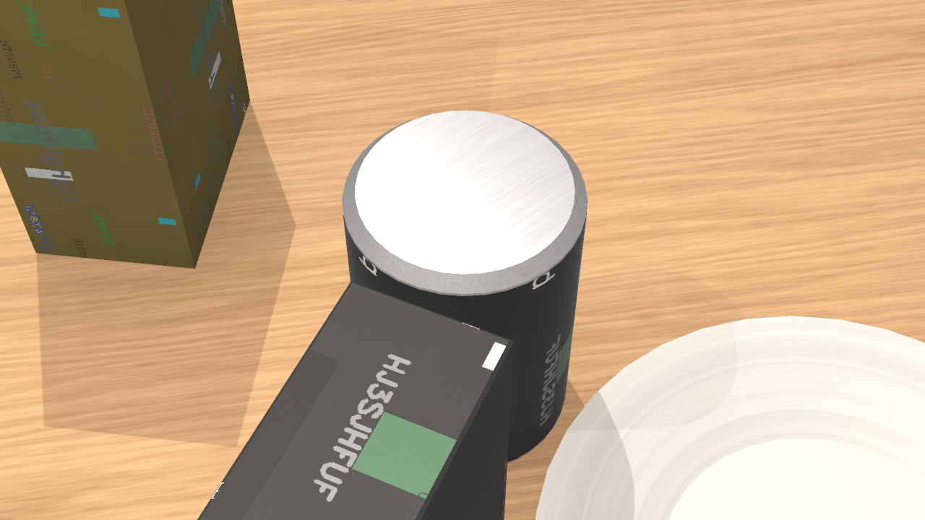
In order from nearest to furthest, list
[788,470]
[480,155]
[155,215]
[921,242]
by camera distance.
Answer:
[480,155] → [788,470] → [155,215] → [921,242]

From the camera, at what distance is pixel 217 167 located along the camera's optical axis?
1.695 feet

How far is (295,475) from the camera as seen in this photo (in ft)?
0.753

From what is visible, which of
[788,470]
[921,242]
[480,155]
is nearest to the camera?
[480,155]

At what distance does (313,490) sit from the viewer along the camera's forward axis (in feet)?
0.747

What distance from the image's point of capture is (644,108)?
0.557 m

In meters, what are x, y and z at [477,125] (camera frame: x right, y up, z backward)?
(0.005, 0.042, -0.396)

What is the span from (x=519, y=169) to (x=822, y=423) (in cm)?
15.4

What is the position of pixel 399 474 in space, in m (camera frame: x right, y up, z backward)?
(-0.011, -0.039, -0.230)

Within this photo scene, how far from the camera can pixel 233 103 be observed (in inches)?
20.97

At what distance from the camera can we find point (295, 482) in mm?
229

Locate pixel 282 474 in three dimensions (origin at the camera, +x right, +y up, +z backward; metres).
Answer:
(-0.033, -0.039, -0.230)

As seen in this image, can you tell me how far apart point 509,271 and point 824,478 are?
6.05 inches

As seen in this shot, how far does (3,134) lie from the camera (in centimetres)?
45.1

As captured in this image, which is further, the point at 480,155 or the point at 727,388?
the point at 727,388

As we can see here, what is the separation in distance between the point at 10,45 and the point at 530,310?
0.193m

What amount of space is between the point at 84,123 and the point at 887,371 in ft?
0.974

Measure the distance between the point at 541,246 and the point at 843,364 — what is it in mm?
150

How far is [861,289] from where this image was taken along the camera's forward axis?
0.494m

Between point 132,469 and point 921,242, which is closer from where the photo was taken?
point 132,469

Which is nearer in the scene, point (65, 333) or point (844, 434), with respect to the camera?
point (844, 434)

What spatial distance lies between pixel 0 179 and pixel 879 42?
395 mm

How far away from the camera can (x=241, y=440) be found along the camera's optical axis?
45.2 centimetres
